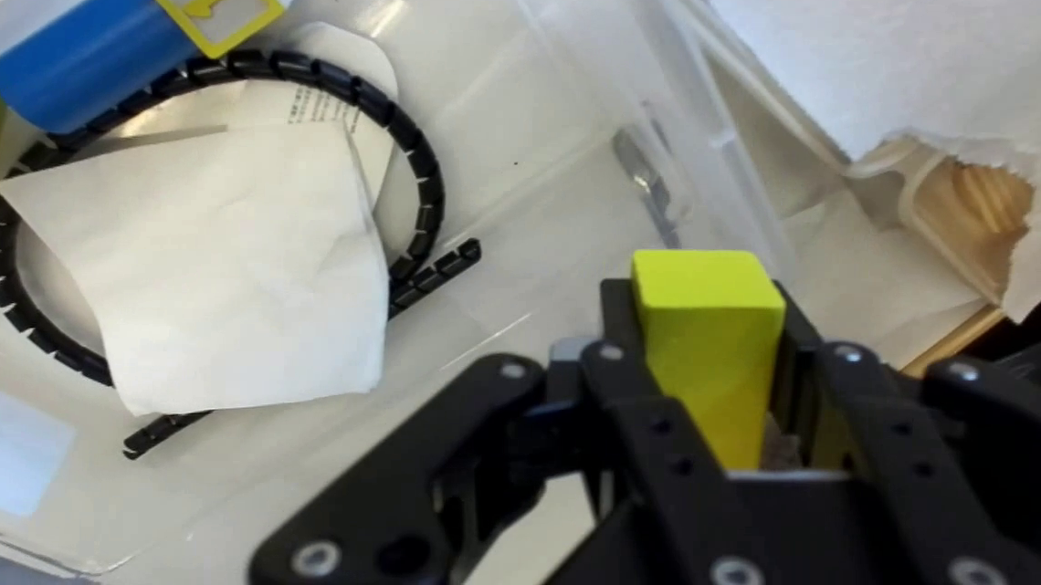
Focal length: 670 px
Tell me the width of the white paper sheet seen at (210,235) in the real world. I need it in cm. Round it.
12 cm.

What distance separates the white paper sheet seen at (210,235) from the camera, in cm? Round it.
28 cm.

